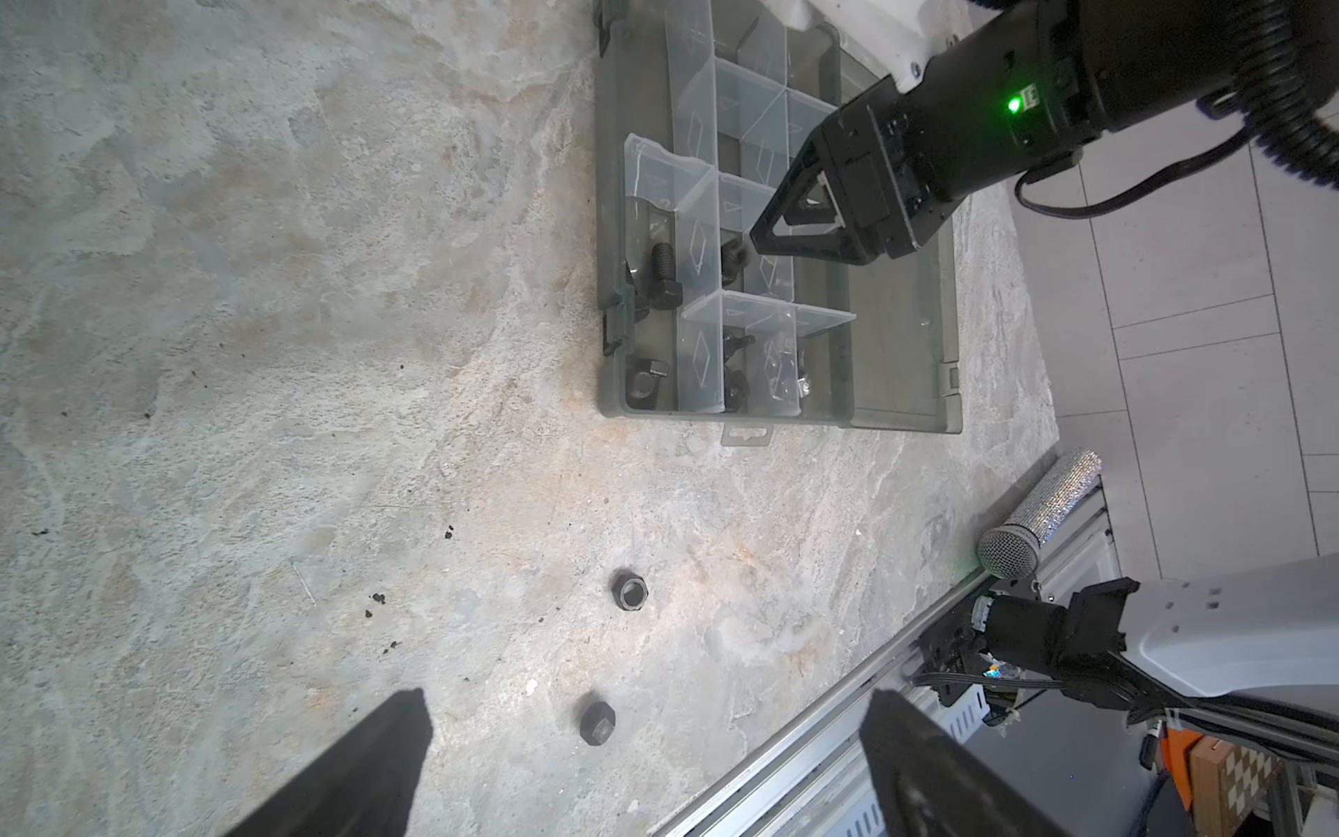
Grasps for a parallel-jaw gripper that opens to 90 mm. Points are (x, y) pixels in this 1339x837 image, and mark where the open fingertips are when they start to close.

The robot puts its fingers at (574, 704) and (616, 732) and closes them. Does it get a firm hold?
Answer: Yes

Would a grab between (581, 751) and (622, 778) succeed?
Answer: No

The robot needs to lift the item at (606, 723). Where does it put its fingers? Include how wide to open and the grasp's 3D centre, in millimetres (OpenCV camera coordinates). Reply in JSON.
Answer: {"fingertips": [[563, 706], [623, 734]], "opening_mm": 49, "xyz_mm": [-34, 166, 300]}

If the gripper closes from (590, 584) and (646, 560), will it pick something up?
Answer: No

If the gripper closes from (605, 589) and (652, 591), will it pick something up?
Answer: Yes

